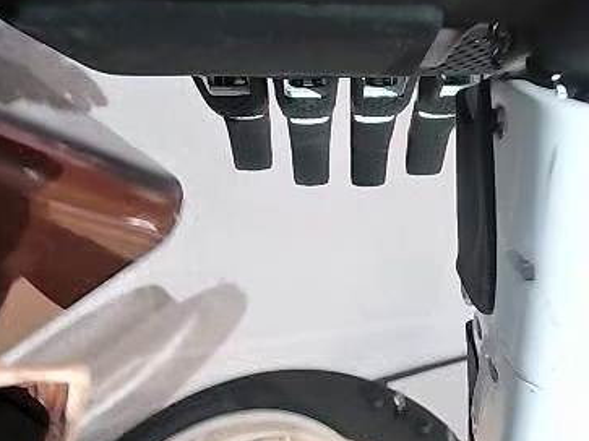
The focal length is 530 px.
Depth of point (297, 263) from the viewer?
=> approx. 92.2 cm
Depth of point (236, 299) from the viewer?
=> approx. 85.3 cm
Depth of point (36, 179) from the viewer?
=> approx. 29.5 cm
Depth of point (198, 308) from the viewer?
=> approx. 80.9 cm
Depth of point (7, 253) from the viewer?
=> approx. 33.0 cm
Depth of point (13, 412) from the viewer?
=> approx. 25.8 cm
